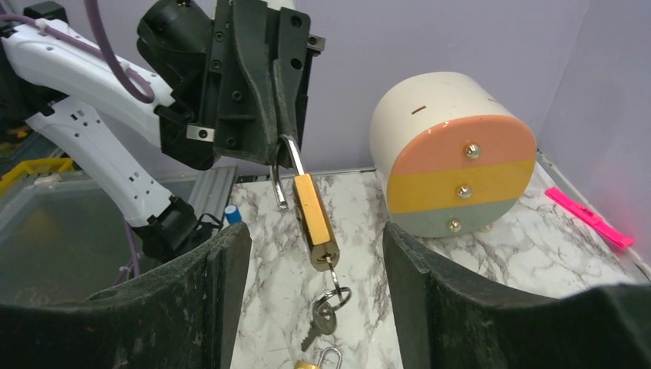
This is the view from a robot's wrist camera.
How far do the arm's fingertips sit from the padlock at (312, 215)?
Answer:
2.0 centimetres
